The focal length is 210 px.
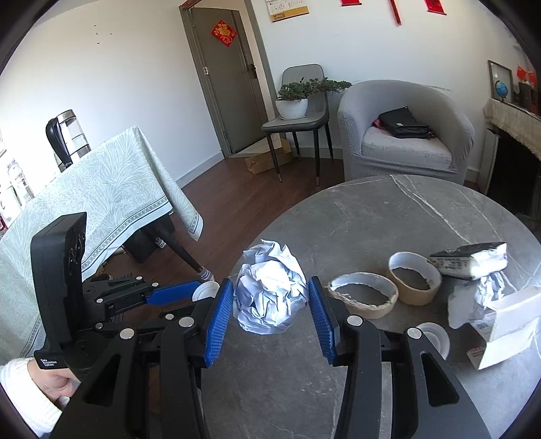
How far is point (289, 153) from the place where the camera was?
171.3cm

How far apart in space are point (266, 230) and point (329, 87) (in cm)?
128.7

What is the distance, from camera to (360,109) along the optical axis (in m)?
0.869

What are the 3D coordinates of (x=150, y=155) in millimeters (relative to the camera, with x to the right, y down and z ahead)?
(-346, -209, 507)

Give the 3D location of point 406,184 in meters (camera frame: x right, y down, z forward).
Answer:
(0.223, -0.071, 0.279)

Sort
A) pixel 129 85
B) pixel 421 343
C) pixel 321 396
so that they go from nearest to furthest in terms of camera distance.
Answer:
pixel 421 343 → pixel 321 396 → pixel 129 85

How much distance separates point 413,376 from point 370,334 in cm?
2.7

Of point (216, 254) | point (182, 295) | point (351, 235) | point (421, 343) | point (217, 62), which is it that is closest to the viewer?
point (421, 343)

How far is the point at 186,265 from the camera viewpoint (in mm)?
1028

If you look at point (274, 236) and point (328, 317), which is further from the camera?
point (274, 236)

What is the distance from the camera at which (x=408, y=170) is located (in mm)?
802

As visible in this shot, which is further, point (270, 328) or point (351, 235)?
point (351, 235)

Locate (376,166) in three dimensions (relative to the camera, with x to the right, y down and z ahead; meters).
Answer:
(0.520, -0.300, 0.888)

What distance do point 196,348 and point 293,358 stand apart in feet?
0.340

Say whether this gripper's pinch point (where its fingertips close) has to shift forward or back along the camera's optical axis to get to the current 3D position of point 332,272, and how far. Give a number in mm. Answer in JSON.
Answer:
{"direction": "forward", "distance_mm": 66}

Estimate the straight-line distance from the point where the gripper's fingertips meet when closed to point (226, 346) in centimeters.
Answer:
8.3

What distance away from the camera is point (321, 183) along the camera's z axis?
53.49 inches

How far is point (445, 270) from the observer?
0.430 ft

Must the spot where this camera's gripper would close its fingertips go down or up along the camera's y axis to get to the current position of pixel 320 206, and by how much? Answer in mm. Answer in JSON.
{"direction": "up", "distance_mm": 67}

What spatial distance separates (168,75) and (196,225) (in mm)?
1816

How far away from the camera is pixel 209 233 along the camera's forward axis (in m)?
1.206

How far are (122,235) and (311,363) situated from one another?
23.29 inches

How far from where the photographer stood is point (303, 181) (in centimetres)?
143.8

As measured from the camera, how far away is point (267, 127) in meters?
1.260

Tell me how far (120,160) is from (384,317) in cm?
64.2

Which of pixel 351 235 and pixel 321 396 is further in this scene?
pixel 351 235

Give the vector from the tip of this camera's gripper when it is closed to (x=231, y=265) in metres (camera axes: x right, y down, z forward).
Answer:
(-0.184, 0.144, 0.836)
